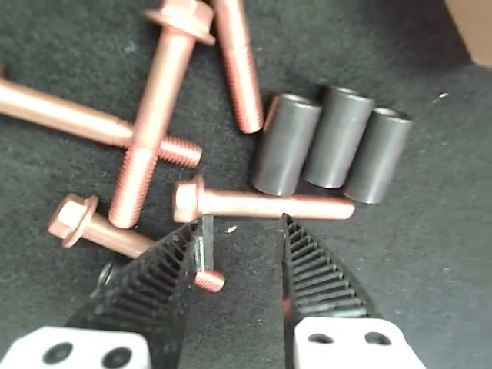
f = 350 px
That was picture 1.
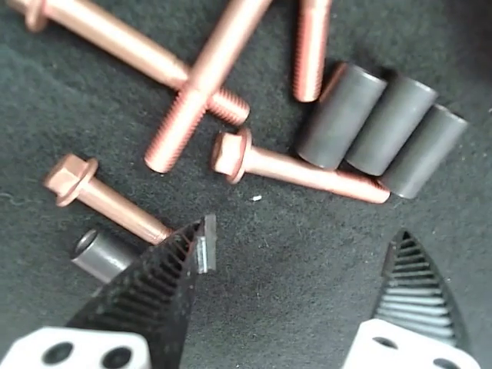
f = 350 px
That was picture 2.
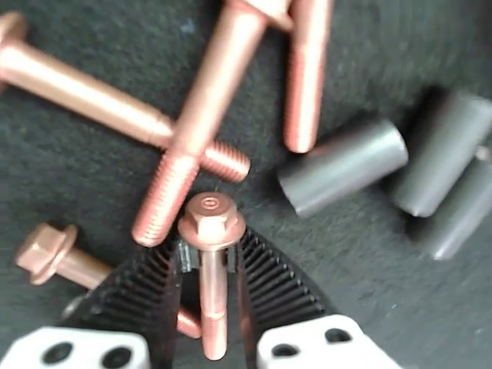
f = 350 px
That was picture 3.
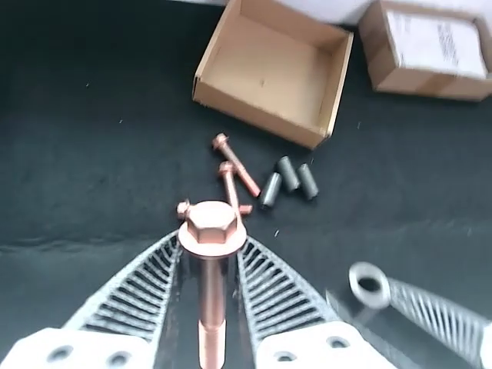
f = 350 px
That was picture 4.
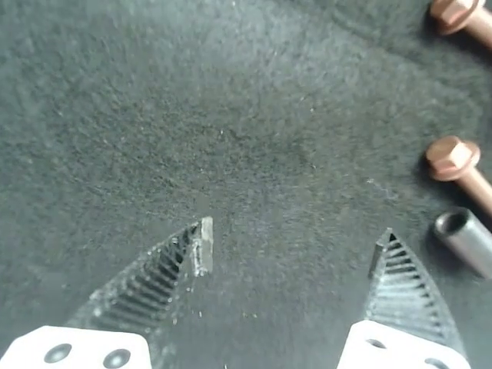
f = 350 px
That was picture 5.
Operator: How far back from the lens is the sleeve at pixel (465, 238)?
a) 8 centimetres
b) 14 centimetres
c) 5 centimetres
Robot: b
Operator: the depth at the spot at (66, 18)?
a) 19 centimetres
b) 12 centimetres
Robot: b
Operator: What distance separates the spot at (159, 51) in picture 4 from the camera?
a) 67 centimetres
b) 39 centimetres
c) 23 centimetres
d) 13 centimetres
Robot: b
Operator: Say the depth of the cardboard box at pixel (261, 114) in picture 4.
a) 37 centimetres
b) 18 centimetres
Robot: a
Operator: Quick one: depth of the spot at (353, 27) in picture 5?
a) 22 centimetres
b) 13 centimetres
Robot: b
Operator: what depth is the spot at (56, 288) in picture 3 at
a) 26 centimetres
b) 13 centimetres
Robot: b
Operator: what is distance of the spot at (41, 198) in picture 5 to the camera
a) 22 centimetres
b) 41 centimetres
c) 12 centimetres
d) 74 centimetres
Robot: c
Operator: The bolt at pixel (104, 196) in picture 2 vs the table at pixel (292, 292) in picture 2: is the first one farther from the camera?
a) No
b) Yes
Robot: a
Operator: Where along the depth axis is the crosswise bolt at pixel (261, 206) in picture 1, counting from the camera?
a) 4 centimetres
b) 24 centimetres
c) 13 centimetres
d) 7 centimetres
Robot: c
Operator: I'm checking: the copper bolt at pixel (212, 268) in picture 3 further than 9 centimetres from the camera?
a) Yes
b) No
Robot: a
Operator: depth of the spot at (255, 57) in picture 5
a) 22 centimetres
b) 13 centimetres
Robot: b
